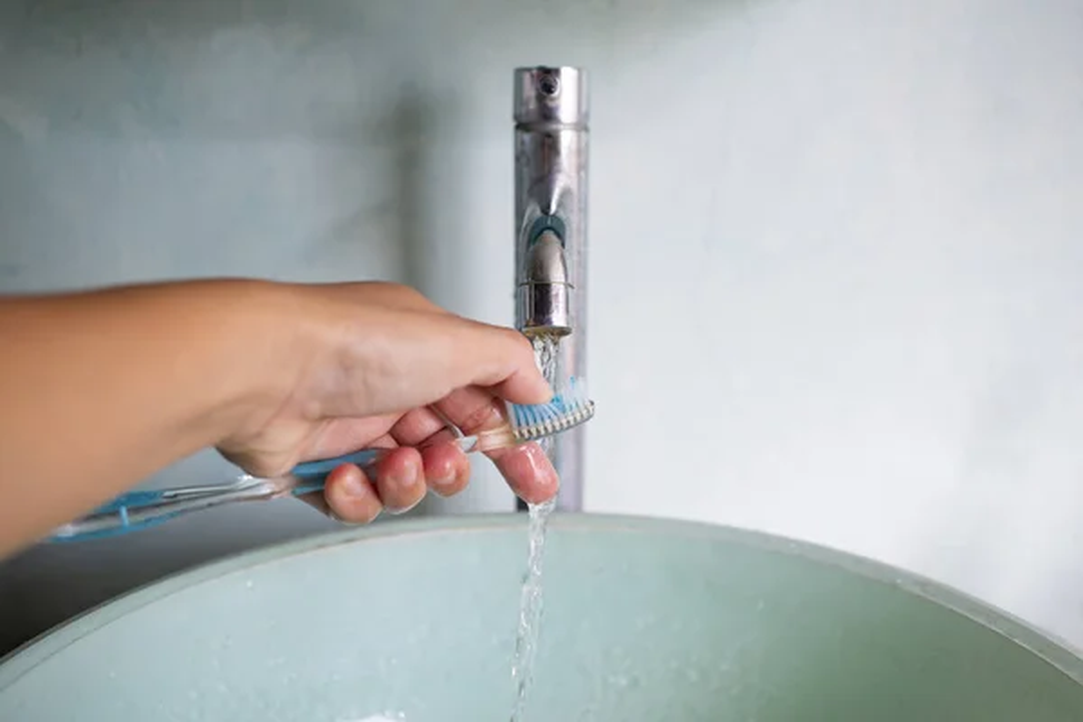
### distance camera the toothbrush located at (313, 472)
0.51 m

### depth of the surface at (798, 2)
0.62 m

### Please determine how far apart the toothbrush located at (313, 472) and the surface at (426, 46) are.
0.19 m

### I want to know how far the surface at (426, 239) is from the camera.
0.63 m

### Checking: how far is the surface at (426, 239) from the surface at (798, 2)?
0.17 m

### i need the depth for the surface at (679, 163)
0.63 m

